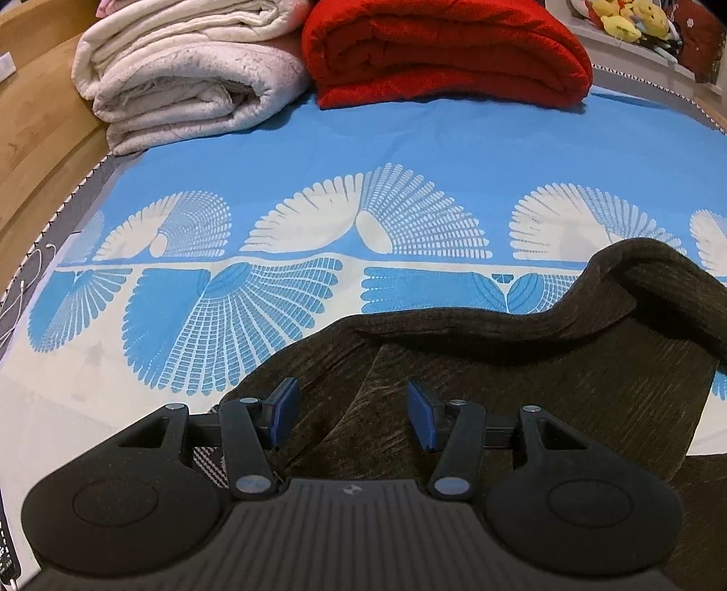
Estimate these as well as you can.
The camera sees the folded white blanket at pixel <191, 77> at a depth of 50 cm.
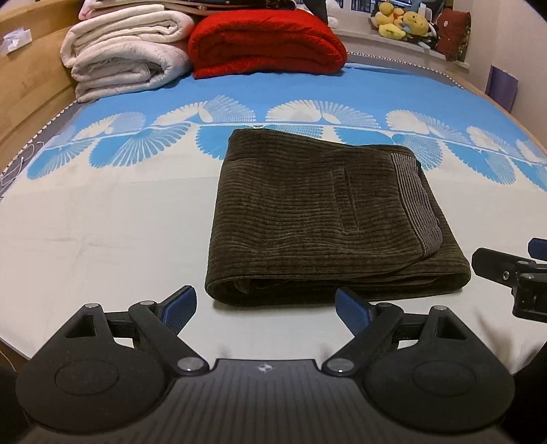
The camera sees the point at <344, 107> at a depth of 62 cm.
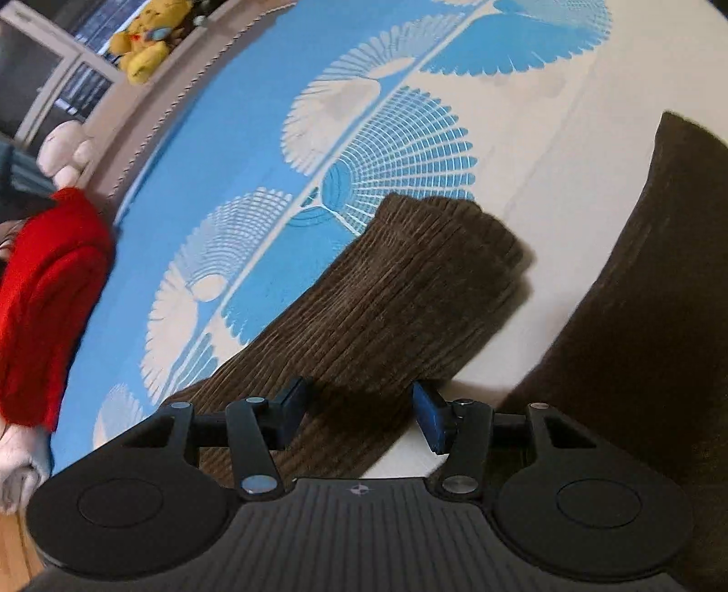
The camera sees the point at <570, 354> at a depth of 13 cm.
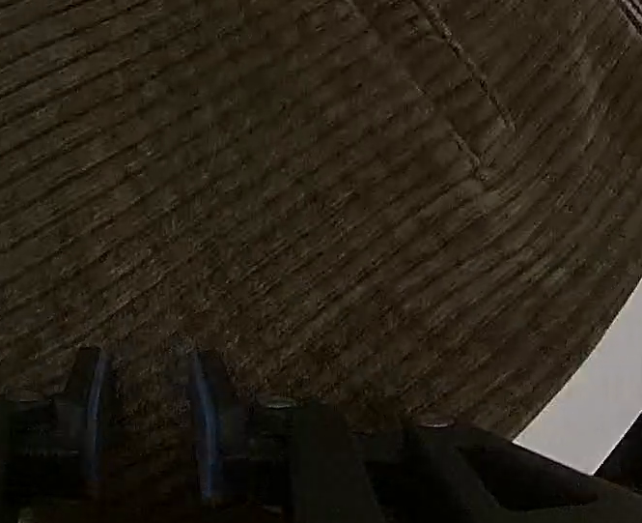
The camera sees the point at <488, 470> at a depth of 9 cm.
